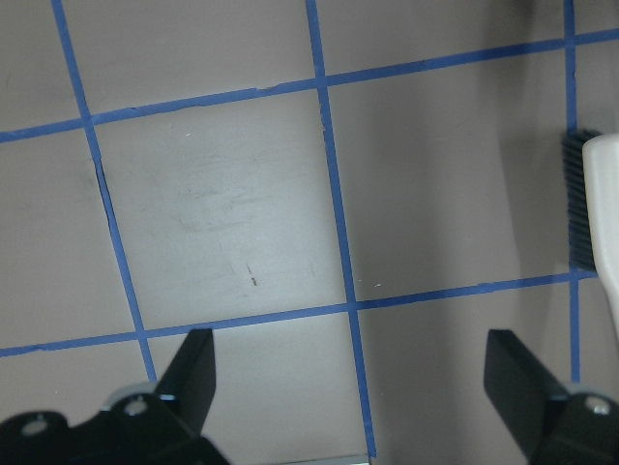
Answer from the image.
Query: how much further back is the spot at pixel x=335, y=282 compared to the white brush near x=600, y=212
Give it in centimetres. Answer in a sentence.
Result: The spot at pixel x=335, y=282 sits 7.5 centimeters further back.
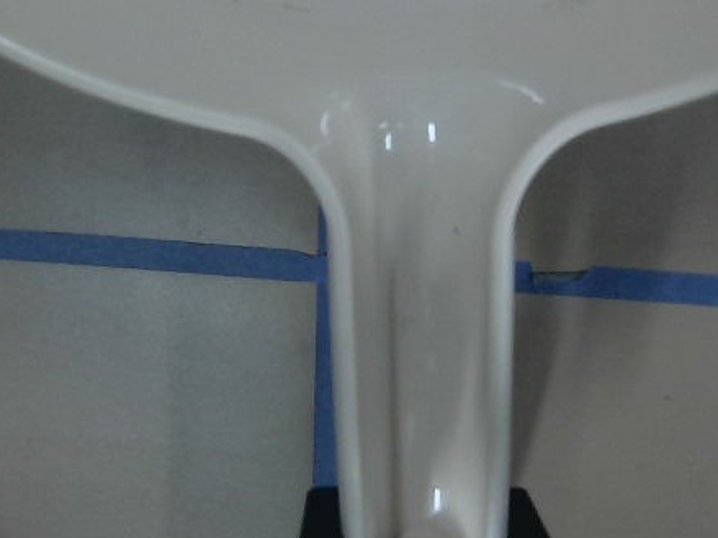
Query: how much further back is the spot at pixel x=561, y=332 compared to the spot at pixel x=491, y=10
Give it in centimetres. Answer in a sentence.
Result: The spot at pixel x=561, y=332 sits 5.3 centimeters further back.
